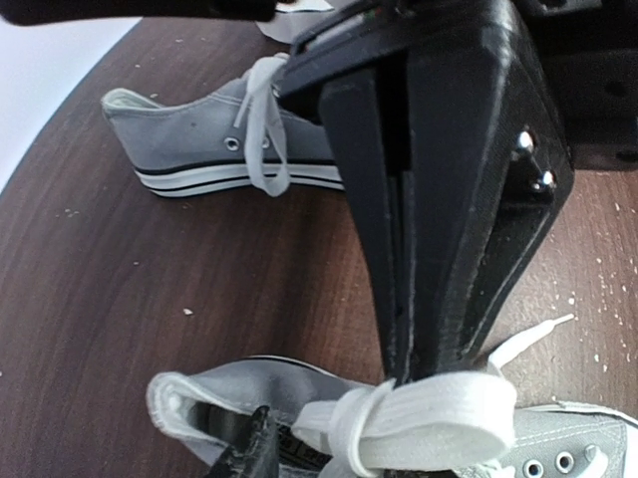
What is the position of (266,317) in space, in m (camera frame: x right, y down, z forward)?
(-0.033, 0.037, 0.177)

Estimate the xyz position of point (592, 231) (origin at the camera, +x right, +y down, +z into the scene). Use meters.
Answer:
(0.190, -0.013, 0.190)

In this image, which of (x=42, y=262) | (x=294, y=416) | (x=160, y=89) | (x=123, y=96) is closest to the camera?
(x=294, y=416)

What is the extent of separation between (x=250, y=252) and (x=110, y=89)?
285 mm

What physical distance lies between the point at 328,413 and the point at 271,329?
0.333 feet

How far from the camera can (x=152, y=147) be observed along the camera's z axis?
0.18 meters

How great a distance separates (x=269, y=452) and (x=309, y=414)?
15mm

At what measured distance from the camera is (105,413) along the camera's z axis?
0.496 ft

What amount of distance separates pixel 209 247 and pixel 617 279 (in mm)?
275

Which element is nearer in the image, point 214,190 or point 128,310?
point 128,310

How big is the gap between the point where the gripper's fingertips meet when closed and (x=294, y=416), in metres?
0.02

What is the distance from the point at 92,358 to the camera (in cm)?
16.6

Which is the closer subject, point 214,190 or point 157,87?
point 214,190

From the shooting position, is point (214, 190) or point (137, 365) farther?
point (214, 190)

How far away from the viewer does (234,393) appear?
0.335 ft

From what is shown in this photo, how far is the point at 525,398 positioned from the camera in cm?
14.8

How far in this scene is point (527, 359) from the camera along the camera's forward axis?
0.16 meters

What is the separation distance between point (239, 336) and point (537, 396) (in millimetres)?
168

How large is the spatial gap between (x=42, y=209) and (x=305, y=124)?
247 millimetres

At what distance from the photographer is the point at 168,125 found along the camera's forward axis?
16.8cm

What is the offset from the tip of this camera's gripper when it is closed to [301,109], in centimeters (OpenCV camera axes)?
(-0.9, -9.4, 0.1)

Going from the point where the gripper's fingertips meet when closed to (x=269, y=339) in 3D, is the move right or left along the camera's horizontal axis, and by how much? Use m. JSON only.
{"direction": "left", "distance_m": 0.032}

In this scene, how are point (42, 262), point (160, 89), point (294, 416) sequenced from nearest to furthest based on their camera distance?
point (294, 416)
point (42, 262)
point (160, 89)

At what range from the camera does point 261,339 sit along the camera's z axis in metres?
0.17

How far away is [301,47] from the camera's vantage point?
92 mm

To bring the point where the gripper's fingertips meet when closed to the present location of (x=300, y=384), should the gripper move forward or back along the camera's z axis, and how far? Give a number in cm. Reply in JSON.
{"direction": "forward", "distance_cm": 2.4}

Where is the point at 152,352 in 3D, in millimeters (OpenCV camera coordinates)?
(-100, 59, 169)
